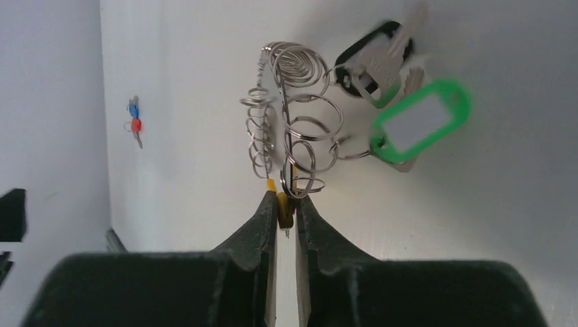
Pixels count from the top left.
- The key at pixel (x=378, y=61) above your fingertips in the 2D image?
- Yes.
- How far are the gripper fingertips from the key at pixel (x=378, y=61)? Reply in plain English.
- 0.080 m from the fingertips.
